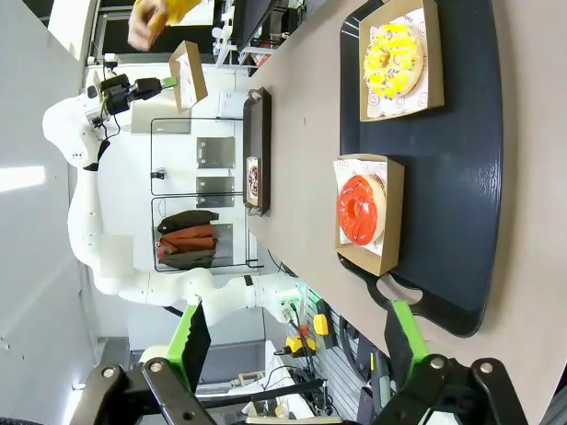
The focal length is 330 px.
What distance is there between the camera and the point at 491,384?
7.5 cm

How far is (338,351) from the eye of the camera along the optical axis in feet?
2.922

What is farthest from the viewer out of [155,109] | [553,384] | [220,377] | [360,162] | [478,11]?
[220,377]

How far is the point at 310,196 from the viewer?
69.1cm

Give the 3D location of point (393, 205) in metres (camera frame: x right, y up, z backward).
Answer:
(0.130, 0.008, -0.381)

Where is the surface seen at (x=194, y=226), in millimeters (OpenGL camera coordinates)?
(-1116, -177, -4099)

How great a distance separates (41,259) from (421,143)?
11.065 ft

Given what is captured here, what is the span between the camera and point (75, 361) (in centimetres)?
304.1

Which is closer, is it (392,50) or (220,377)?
(392,50)

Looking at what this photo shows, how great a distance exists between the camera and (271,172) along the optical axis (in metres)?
0.945

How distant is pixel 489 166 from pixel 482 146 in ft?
0.069

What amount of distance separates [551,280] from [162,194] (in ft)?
14.170

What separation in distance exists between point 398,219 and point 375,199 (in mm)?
38

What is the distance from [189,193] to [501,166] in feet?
13.962

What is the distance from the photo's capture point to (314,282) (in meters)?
0.687

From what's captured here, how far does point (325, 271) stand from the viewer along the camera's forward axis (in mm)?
634

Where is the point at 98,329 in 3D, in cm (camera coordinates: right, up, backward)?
(-258.2, -162.5, -397.5)

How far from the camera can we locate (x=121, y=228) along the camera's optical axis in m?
4.005

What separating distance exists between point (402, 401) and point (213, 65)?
4705 mm

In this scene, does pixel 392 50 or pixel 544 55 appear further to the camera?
pixel 392 50

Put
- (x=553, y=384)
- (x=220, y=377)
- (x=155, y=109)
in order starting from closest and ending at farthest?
(x=553, y=384) < (x=155, y=109) < (x=220, y=377)

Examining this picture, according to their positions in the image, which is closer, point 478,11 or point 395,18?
point 478,11

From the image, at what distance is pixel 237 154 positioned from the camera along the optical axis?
441.8 cm
